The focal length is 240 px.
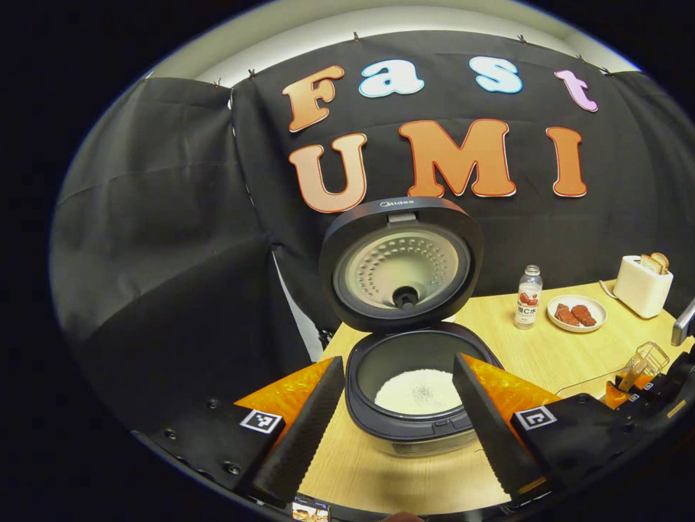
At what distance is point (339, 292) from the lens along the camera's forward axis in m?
0.346

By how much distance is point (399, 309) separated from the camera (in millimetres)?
369

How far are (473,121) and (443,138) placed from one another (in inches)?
4.92

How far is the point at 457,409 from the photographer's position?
0.639 ft

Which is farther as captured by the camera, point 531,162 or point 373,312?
point 531,162

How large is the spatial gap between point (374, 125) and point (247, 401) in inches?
32.63

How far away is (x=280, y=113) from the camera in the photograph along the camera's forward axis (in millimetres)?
766

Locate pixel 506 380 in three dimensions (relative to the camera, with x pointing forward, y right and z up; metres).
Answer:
(0.083, 0.078, -0.072)

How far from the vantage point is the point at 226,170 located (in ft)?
2.650

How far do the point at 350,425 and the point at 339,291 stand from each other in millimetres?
310

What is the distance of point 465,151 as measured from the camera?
1.855 feet

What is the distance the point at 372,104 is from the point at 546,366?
39.59 inches

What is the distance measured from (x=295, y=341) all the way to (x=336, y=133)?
3.587 ft

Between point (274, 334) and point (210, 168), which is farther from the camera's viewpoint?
point (274, 334)

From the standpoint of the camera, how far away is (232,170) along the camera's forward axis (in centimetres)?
83.9

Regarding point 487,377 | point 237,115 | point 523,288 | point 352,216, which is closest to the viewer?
point 487,377

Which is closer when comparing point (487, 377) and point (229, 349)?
point (487, 377)

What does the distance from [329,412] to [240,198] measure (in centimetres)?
98.0

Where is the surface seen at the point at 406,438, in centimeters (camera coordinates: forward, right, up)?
(18.1, 5.2, -22.6)

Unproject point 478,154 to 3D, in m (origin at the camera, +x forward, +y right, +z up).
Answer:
(0.550, 0.381, 0.376)

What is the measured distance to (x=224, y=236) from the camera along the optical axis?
2.567ft

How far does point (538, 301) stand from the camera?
0.428 metres

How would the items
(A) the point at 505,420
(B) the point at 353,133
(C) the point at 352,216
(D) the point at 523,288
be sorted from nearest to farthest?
(A) the point at 505,420, (C) the point at 352,216, (D) the point at 523,288, (B) the point at 353,133
